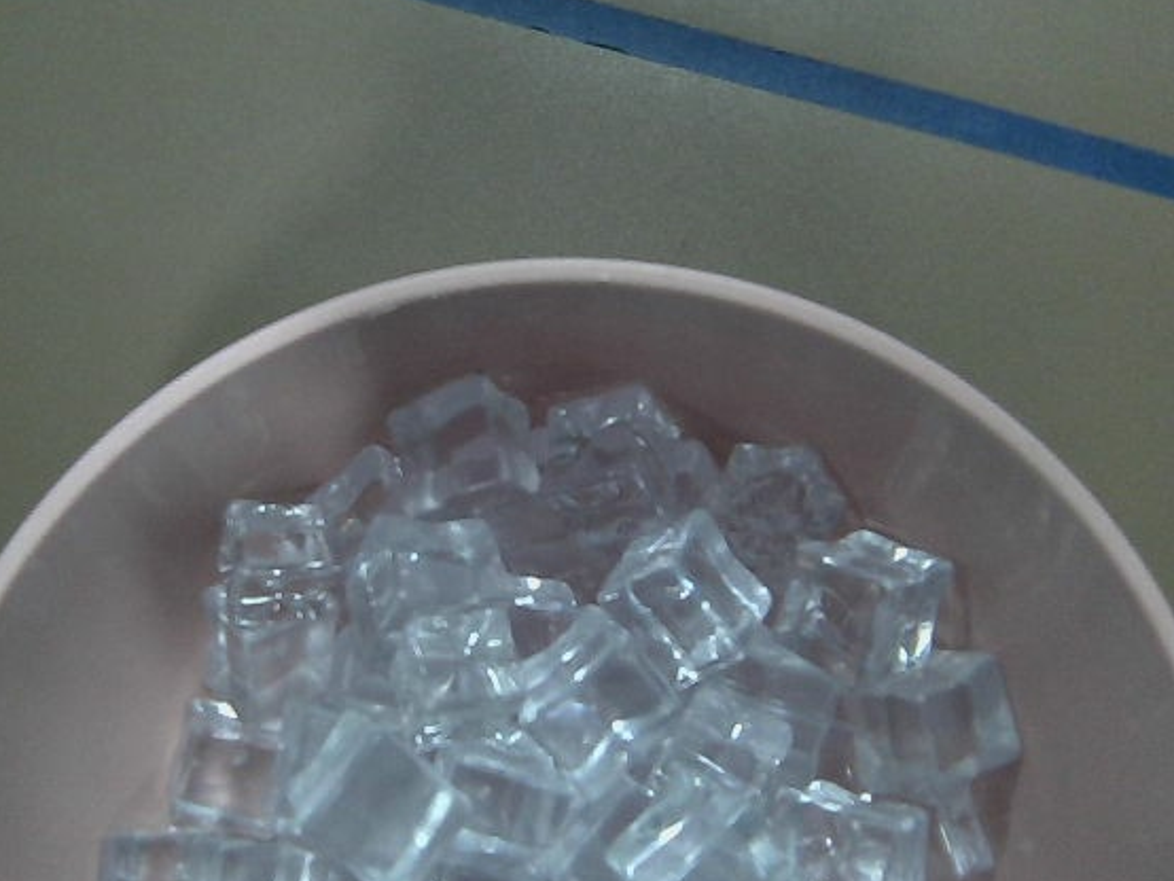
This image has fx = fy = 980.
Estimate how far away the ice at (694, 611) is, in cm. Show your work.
Physical size ≈ 2.8 cm
Endpoints: (639, 538), (731, 659)
Size in pixels = √((731 − 639)² + (659 − 538)²) = 152 px
Depth = focal length × physical size ÷ size in pixels = 980 × 2.8 ÷ 152 = 18.1 cm
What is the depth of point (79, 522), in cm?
14.6
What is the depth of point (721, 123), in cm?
23.5
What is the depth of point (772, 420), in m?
0.180
